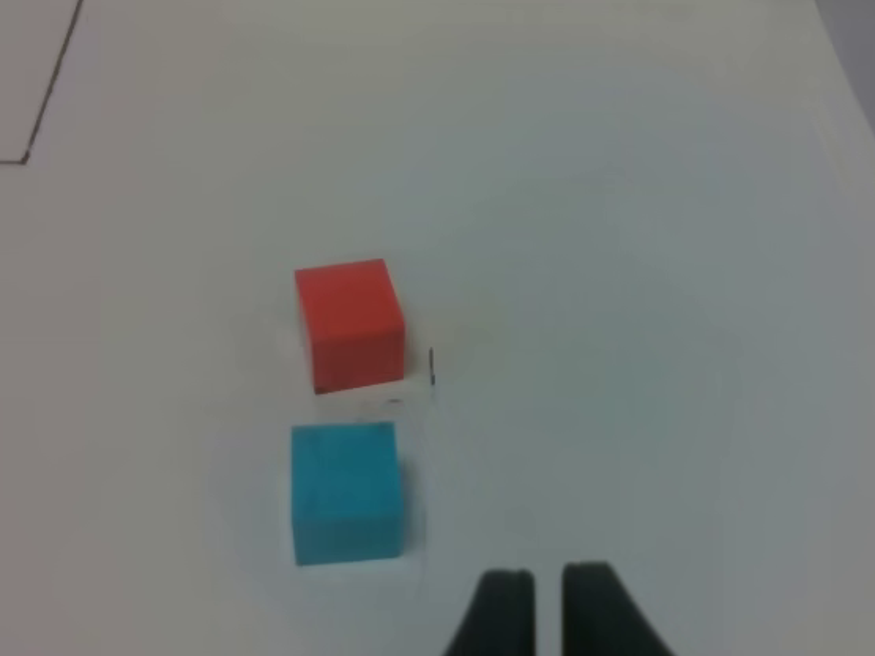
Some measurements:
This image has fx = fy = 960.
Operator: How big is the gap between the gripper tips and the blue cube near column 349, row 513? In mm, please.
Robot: 243 millimetres.
